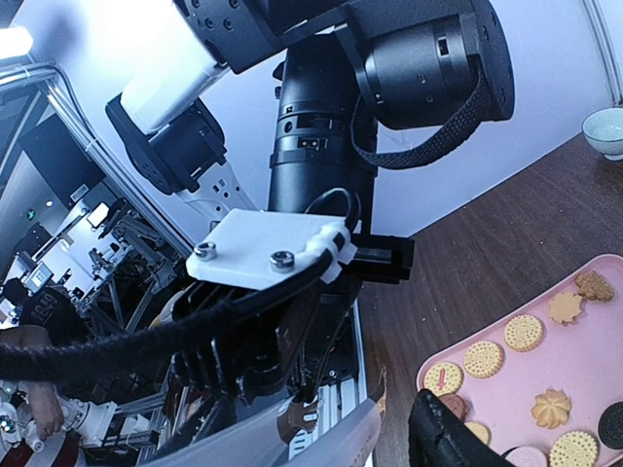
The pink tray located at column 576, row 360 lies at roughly 26 centimeters from the camera.
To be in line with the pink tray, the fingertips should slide 28 centimeters to the right.
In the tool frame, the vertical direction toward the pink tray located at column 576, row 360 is down.
